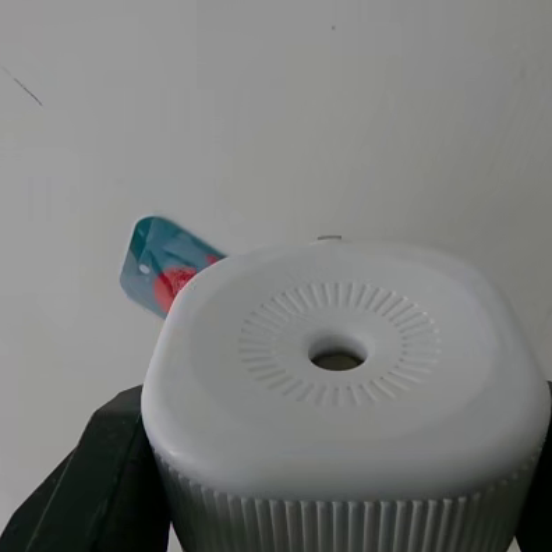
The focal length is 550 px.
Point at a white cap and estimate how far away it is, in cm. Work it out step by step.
Pixel: (346, 501)
Endpoints: (151, 441), (541, 441)
Size in the image = 541 − 151 = 390 px
True size ≈ 4.9 cm
Distance = focal length × true size / size in the image = 550 × 4.9 / 390 = 6.9 cm
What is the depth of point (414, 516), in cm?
6.5
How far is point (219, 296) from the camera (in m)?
0.09
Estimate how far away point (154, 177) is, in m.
0.31
